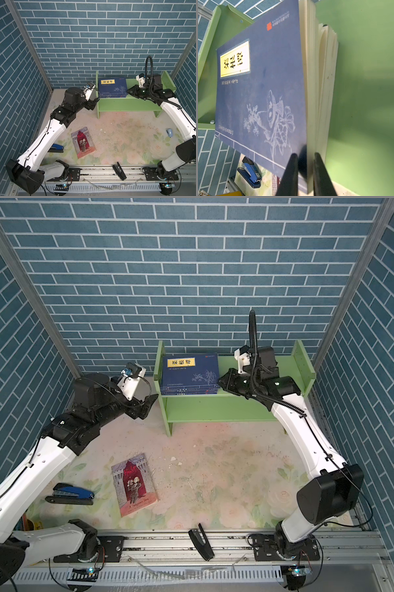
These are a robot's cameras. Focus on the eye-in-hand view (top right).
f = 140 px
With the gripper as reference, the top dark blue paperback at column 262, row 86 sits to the left.
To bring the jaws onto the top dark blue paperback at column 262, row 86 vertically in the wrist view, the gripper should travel 26 mm up.
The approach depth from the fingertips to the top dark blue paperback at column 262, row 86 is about 55 mm.
